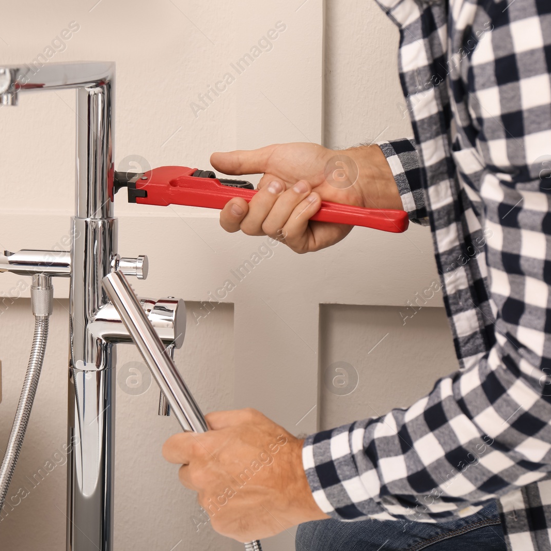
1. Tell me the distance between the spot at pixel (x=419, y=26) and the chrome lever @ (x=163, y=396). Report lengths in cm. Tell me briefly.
Roughly 41.1 centimetres.
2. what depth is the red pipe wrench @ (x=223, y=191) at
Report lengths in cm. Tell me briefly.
Roughly 97.7 centimetres from the viewpoint.
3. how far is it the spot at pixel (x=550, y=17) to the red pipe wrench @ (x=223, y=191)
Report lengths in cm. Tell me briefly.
approx 37.2 centimetres
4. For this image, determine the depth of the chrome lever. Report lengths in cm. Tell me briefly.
Roughly 94.0 centimetres.
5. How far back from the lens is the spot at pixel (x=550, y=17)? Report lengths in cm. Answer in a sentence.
Its depth is about 71.3 centimetres.
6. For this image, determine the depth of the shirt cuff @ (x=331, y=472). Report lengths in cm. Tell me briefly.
Looks like 84.2 centimetres.
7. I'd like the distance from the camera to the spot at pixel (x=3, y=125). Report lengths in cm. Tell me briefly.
Estimated at 132.8 centimetres.
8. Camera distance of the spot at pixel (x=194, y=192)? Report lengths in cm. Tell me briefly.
About 96.3 centimetres.
